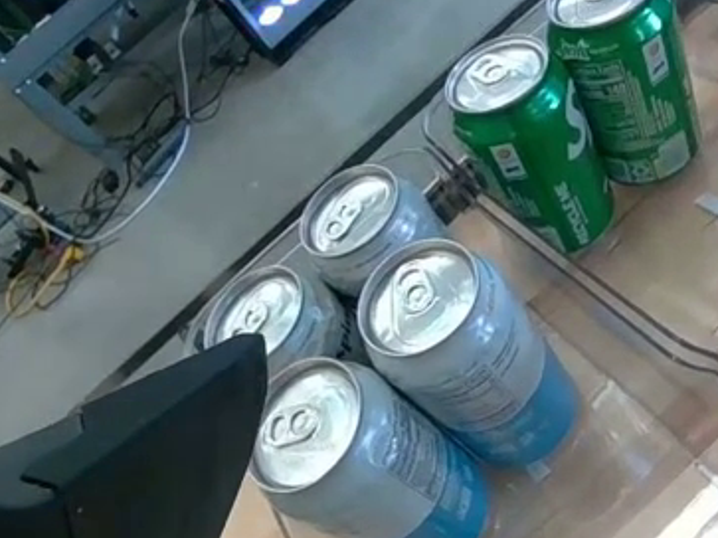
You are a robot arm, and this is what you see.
The image puts the surface at (507, 475) at a depth of 329 millimeters.
The image puts the surface at (457, 410) at a depth of 268 millimeters.
The image puts the surface at (135, 537) at a depth of 75 millimeters.
The image puts the surface at (398, 68) at a depth of 2198 millimeters.
